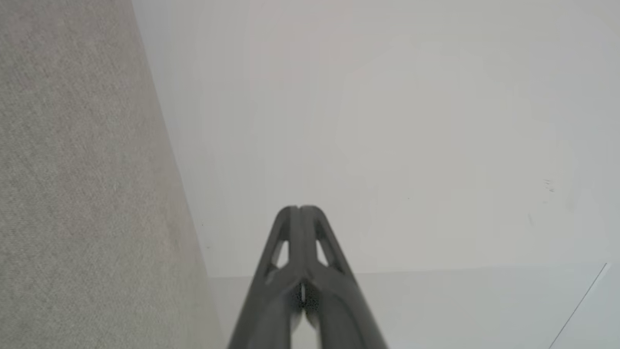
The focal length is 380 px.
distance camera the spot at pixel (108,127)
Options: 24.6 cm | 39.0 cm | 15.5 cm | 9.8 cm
24.6 cm
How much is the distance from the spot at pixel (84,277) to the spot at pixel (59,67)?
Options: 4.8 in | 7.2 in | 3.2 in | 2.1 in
4.8 in
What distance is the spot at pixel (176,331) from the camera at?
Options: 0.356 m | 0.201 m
0.356 m
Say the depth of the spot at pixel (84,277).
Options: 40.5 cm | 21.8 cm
21.8 cm
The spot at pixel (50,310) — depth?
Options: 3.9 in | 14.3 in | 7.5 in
7.5 in
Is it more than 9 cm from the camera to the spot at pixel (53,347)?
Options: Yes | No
Yes
